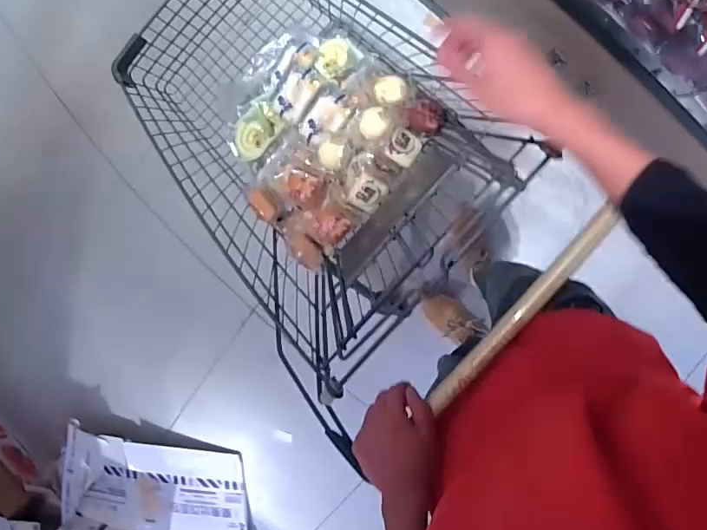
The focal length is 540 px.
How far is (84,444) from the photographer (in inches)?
66.21

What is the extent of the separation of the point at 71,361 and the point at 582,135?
2.070 meters

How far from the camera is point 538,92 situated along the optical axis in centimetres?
43.7

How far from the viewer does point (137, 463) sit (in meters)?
1.703

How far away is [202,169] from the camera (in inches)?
38.09

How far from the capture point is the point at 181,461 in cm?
171.8

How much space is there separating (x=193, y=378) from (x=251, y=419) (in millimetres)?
241

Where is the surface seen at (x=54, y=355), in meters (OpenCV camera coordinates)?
(-1.280, 0.385, 1.968)

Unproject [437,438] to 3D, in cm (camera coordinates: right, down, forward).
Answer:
(8.6, 19.4, 57.3)

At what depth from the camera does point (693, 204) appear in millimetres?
390

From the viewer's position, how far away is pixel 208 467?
174.8 cm

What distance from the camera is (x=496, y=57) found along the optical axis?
0.452 m

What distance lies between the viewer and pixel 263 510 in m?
1.731

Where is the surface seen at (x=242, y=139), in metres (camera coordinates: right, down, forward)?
(-0.240, -0.253, 1.087)
